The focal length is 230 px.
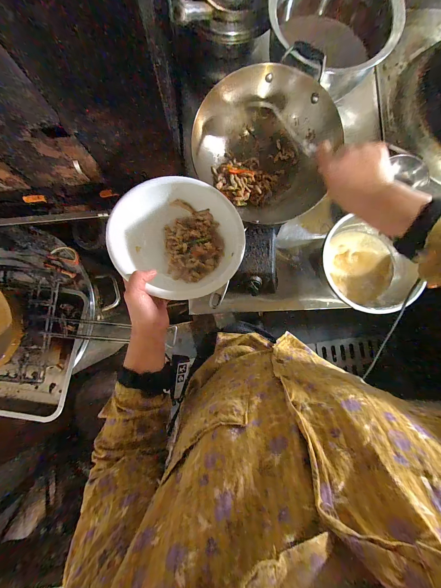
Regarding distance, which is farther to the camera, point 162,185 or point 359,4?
point 359,4

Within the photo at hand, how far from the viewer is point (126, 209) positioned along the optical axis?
1.266ft

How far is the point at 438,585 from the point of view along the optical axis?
10.9 cm

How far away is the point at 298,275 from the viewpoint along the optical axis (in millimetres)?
656

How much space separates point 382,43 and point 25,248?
1.105 m

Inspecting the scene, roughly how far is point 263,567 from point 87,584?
0.163 meters

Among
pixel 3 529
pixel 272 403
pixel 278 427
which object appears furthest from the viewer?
pixel 3 529

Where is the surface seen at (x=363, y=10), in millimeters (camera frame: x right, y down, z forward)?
(351, -699, 562)

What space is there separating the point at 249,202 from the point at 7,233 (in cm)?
71.0

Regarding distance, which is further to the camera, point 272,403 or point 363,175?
point 363,175

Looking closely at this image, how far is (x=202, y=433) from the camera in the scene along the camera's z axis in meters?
0.224

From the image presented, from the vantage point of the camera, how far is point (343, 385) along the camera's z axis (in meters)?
0.227

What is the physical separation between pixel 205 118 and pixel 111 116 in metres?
0.224

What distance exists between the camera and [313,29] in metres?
0.613

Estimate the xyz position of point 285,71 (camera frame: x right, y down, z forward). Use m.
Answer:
(0.141, -0.483, 0.495)

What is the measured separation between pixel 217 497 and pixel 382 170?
40.3cm

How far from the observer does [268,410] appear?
22.3cm

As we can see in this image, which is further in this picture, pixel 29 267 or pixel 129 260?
pixel 29 267

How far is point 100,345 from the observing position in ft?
2.591

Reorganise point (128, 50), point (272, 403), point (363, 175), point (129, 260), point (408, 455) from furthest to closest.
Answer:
point (128, 50)
point (129, 260)
point (363, 175)
point (272, 403)
point (408, 455)

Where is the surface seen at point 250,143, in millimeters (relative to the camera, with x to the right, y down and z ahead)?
(74, -379, 572)

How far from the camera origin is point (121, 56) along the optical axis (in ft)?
1.596

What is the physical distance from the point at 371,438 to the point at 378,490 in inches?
1.24
